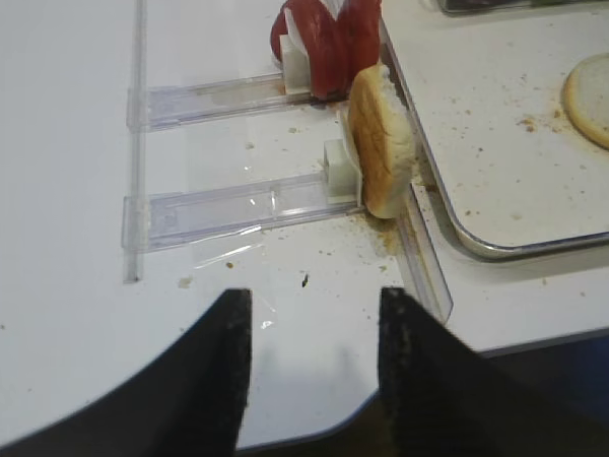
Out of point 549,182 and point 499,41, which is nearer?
point 549,182

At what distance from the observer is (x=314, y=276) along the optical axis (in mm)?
297

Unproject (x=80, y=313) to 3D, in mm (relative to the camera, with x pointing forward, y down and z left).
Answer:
(292, 49, 129)

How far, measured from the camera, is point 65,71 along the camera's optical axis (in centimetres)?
39.8

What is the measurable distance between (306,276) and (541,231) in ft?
0.477

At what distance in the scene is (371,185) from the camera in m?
0.284

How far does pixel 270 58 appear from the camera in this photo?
0.402 meters

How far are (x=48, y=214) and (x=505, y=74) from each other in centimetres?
34.1

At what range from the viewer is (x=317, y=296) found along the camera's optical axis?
291 millimetres

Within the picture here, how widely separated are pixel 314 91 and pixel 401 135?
0.397ft

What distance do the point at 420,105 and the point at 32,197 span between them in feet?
0.906

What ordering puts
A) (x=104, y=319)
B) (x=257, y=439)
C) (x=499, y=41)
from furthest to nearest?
1. (x=499, y=41)
2. (x=104, y=319)
3. (x=257, y=439)

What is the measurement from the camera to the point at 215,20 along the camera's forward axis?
0.424 metres

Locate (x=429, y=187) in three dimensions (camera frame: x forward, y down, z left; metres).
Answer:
(0.324, -0.027, -0.082)

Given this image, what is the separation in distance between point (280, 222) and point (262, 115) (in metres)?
0.097

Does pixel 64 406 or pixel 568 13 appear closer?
pixel 64 406

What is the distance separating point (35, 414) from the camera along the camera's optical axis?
0.873 feet

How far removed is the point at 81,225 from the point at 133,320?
8.0 cm

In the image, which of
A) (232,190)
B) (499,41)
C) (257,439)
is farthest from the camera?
(499,41)

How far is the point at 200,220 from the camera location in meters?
0.321

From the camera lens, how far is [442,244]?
30.2cm

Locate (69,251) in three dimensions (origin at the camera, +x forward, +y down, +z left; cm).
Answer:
(31.6, 1.4, 14.7)

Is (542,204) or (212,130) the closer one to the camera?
(542,204)
